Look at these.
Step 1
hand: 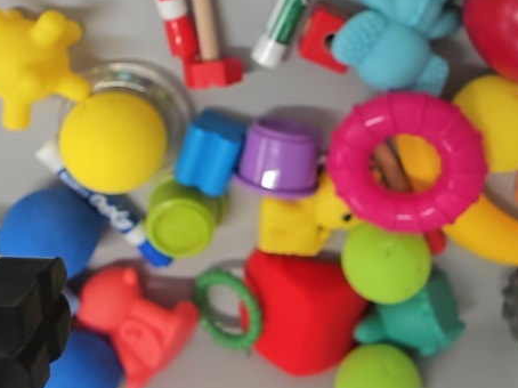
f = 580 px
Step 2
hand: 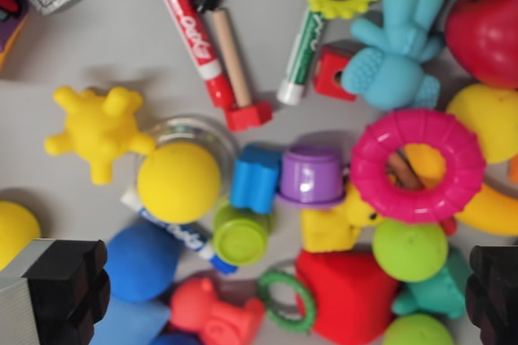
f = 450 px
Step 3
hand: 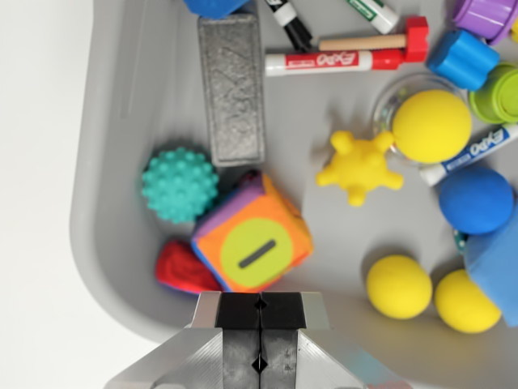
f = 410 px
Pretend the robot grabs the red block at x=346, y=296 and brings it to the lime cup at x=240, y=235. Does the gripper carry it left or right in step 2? left
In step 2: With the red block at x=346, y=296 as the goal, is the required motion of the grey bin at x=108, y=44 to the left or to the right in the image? right
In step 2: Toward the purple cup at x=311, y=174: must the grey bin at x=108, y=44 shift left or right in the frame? right
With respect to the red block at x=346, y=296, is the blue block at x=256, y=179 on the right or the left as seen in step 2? left
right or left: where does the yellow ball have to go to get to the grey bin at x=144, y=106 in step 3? left
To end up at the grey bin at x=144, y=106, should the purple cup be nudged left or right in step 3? left
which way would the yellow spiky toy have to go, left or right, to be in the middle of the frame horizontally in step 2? right
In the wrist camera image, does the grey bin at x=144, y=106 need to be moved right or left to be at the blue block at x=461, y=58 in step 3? right
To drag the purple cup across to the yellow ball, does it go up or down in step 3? down
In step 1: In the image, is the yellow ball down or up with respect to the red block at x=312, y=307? up
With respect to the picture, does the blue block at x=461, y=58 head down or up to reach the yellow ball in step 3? down
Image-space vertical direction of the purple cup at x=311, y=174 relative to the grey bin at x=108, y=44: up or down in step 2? down
